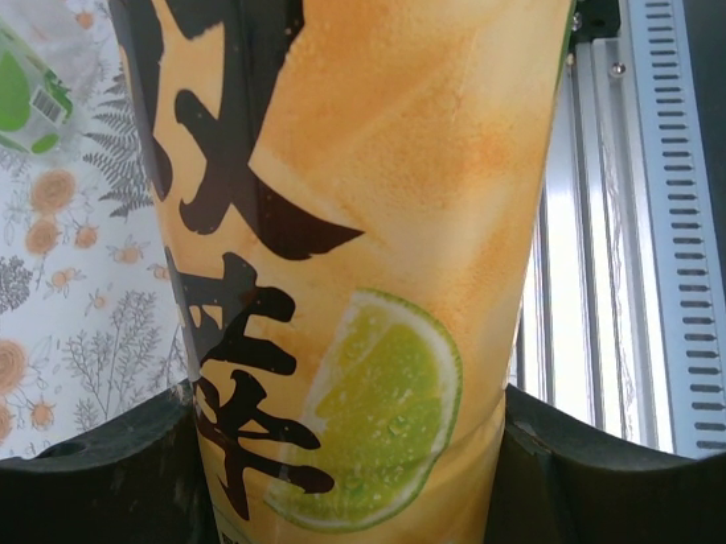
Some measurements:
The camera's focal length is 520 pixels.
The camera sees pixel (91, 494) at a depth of 56 mm.
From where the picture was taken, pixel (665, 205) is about 368 mm away.
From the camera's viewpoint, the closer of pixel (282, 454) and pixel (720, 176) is pixel (282, 454).
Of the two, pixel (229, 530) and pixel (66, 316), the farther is pixel (66, 316).
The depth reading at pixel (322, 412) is 67 mm.
